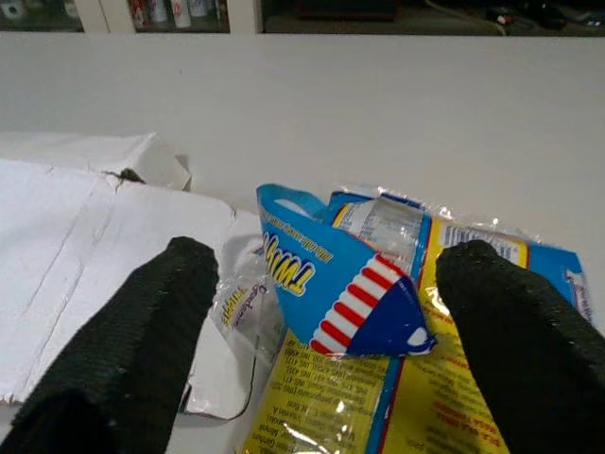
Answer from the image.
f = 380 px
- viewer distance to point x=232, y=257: 15.6 cm
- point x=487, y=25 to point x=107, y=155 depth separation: 65.7 cm
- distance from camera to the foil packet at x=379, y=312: 11.6 cm
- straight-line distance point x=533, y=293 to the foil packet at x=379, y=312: 5.2 cm
